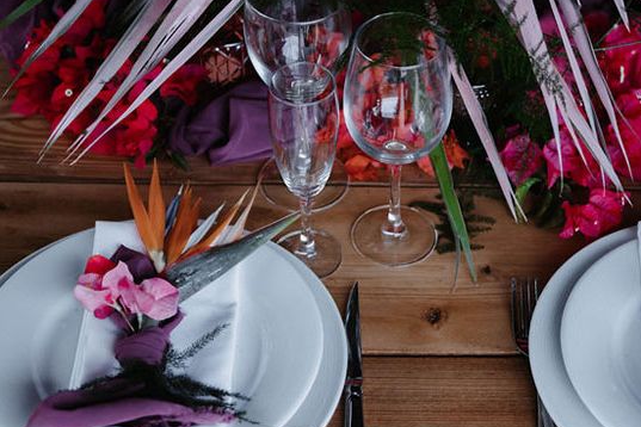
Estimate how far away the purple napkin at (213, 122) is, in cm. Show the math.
Opposite edges: (168, 136), (271, 136)
Real size ≈ 10.5 cm
Size in the image = 271 - 168 = 103 px
Focal length ≈ 1050 px
Distance = focal length · real size / size in the image = 1050 · 10.5 / 103 = 107.0 cm
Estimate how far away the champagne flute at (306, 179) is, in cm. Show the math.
Opposite edges: (317, 63), (320, 277)
Real size ≈ 18.3 cm
Size in the image = √((320 - 317)² + (277 - 63)²) = 214 px
Distance = focal length · real size / size in the image = 1050 · 18.3 / 214 = 89.8 cm
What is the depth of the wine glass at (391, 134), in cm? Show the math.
Opposite edges: (396, 13), (396, 267)
Real size ≈ 21.0 cm
Size in the image = 267 - 13 = 254 px
Distance = focal length · real size / size in the image = 1050 · 21.0 / 254 = 86.8 cm
